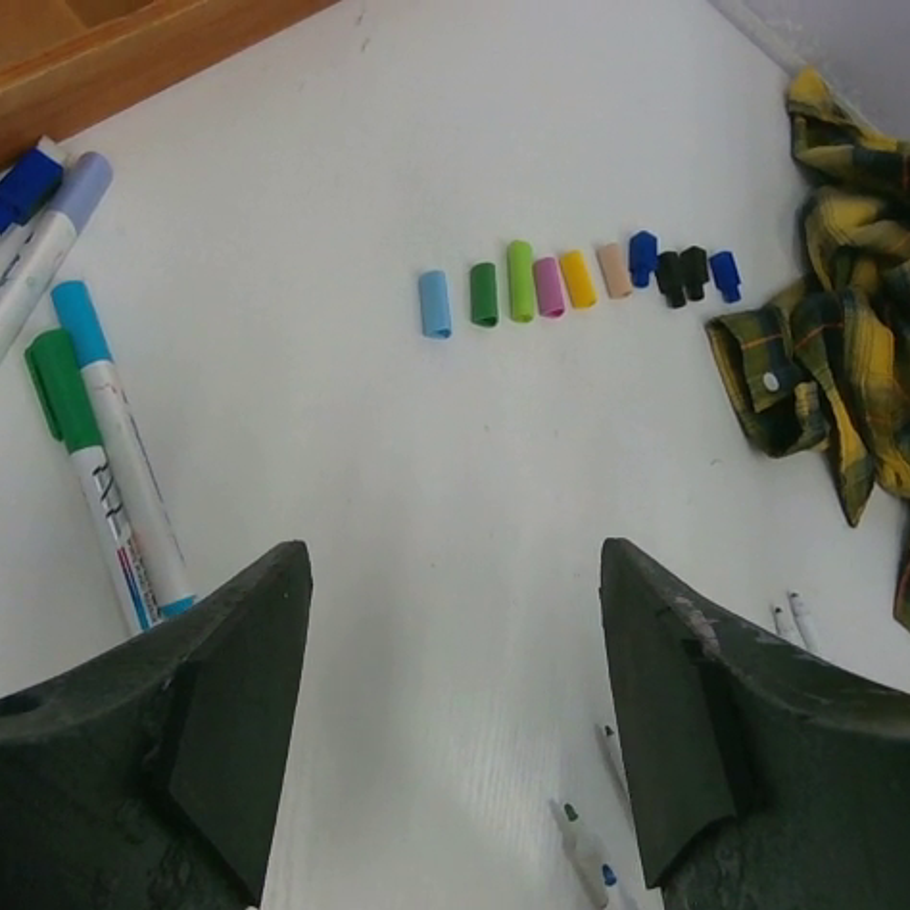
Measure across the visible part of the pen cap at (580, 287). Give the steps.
Physical size ≈ 3.3 cm
Edges: (570, 252), (587, 309)
Apparent size = √((587 - 570)² + (309 - 252)²) = 59 px
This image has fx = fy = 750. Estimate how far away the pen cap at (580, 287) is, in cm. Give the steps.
Distance = focal length × physical size / apparent size = 750 × 3.3 / 59 = 41.9 cm
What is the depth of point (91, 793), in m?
0.06
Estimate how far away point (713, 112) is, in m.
0.54
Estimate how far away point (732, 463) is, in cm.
45.4
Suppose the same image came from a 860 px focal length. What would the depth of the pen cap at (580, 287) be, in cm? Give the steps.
Distance = focal length × physical size / apparent size = 860 × 3.3 / 59 = 48.1 cm
